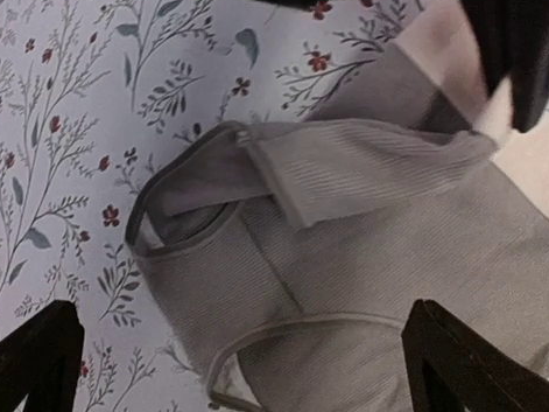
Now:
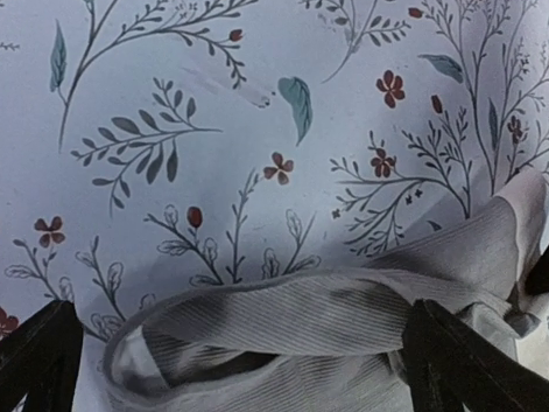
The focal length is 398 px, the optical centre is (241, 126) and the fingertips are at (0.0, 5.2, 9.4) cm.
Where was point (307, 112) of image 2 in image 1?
[255, 47]
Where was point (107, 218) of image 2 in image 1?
[155, 141]
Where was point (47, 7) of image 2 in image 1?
[119, 47]
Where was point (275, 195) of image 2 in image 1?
[241, 104]
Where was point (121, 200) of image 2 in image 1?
[161, 129]
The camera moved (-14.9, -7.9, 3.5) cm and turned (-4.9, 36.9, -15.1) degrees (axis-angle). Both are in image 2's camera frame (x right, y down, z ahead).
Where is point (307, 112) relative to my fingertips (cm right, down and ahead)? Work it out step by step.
Same point in image 1: (255, 47)
Lens distortion: small
Without the rotation = (255, 47) rotated by (4.9, -36.9, 15.1) degrees = (-3, -41)
Disparity in x = -3 - 307 = -310 px
Pixels from centre = -3 - 241 = -244 px
Depth = (focal length * move right - pixels from centre * move ahead) / disparity = (398 * (-14.9) - (-244) * 3.5) / (-310) = (-5930.2 - (-854)) / (-310) = -5076.2 / (-310) = 16.4 cm
Right of the camera = (x - centre x) * depth / focal length = (307 - 241) * 16.4 / 398 = 2.7 cm
Down from the camera = (y - centre y) * depth / focal length = (112 - 126) * 16.4 / 398 = -0.6 cm
From the fingertips = (right, down, depth) - fingertips = (2.7, -0.6, 16.4) - (0.0, 5.2, 9.4) = (2.7, -5.8, 7.0) cm
Is that point where the fingertips would close? no
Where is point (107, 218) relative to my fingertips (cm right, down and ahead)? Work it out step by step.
Same point in image 1: (155, 141)
Lens distortion: small
Without the rotation = (155, 141) rotated by (4.9, -36.9, 15.1) degrees = (-211, 24)
Disparity in x = -211 - 107 = -318 px
Pixels from centre = -211 - 241 = -452 px
Depth = (focal length * move right - pixels from centre * move ahead) / disparity = (398 * (-14.9) - (-452) * 3.5) / (-318) = (-5930.2 - (-1582)) / (-318) = -4348.2 / (-318) = 13.7 cm
Right of the camera ≈ -4.9 cm
Down from the camera ≈ 3.4 cm
From the fingertips = (right, down, depth) - fingertips = (-4.9, 3.4, 13.7) - (0.0, 5.2, 9.4) = (-4.9, -1.8, 4.3) cm
Is that point where the fingertips would close? no
